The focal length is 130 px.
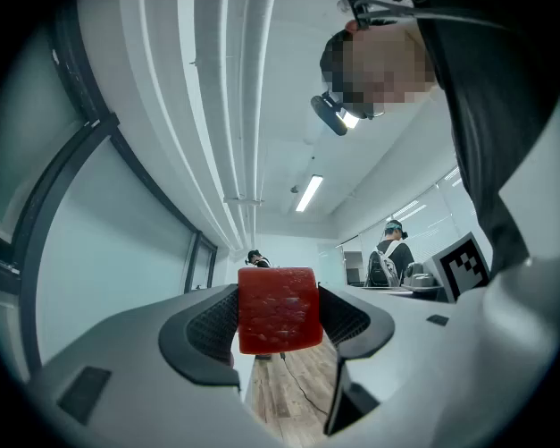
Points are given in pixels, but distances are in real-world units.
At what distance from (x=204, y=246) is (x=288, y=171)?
2.165 meters

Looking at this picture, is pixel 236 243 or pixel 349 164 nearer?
pixel 349 164

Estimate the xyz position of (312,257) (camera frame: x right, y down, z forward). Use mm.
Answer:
(928, 985, 3783)

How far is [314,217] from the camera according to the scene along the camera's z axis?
169.97 inches

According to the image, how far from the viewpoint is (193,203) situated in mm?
1074

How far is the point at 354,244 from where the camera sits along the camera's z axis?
3825 millimetres

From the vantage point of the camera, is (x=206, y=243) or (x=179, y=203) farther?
(x=206, y=243)

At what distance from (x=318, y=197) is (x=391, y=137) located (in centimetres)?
218.3

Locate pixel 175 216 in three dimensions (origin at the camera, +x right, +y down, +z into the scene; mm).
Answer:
(-1105, -73, 1218)

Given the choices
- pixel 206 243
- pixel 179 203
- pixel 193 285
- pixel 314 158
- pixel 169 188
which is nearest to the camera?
pixel 169 188

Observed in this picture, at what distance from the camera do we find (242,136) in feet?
2.423

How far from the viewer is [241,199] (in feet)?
4.436

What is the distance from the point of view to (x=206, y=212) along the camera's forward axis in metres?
1.333

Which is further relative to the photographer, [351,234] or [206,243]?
[351,234]

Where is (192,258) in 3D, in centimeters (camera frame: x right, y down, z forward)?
(-112.5, 45.2, 153.3)

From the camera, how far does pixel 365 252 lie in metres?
3.036

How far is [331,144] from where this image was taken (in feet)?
6.877

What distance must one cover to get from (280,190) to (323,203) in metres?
1.357

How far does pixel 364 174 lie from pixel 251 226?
2718 mm

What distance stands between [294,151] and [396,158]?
6.651 ft

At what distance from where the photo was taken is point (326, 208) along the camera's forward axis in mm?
4044

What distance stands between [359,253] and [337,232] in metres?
0.990

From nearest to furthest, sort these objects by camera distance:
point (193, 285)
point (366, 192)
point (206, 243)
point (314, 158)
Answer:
point (193, 285), point (206, 243), point (314, 158), point (366, 192)
